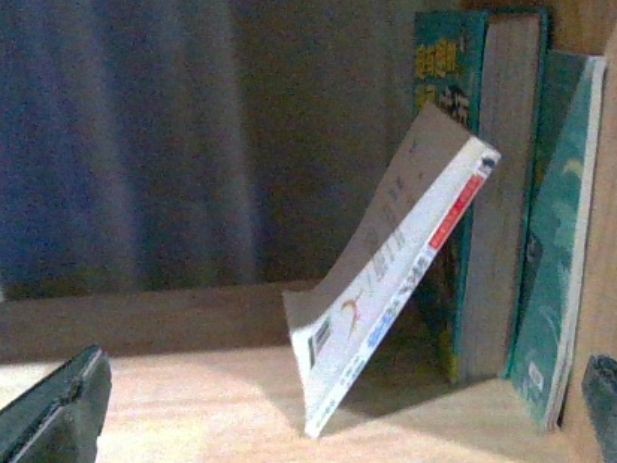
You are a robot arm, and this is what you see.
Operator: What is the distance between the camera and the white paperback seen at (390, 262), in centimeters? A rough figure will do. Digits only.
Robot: 37
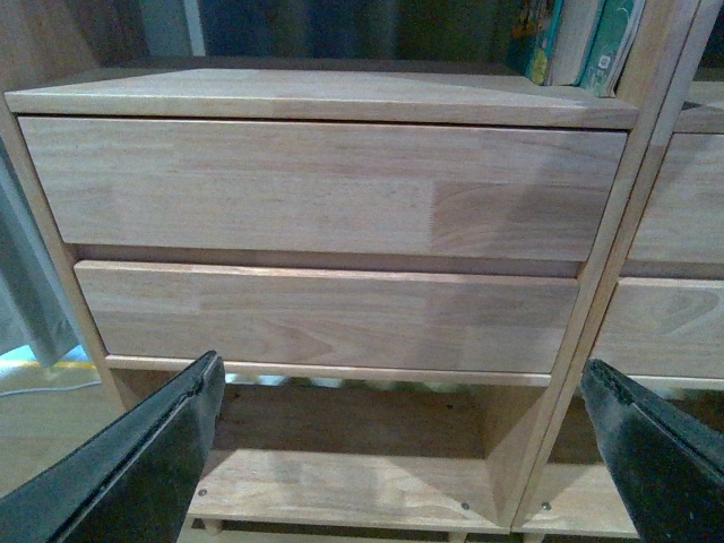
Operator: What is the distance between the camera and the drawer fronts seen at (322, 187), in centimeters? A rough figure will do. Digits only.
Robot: 42
